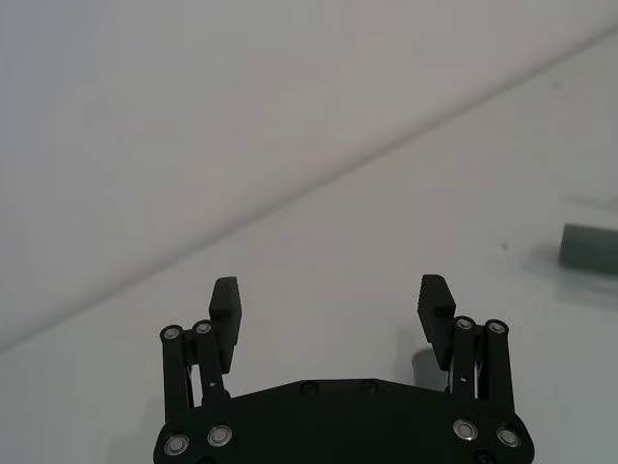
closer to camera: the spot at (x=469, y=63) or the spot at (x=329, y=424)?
The spot at (x=329, y=424) is the nearer one.
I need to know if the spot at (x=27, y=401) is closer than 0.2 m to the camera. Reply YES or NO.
NO
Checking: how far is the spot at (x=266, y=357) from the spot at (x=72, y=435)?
About 0.117 m apart.
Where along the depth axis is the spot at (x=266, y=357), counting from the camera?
That's 0.270 m.
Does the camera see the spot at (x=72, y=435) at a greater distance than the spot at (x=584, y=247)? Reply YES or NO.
NO
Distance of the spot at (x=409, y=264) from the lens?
The camera is 0.323 m from the spot at (x=409, y=264).
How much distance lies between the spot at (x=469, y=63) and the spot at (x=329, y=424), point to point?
0.506 m
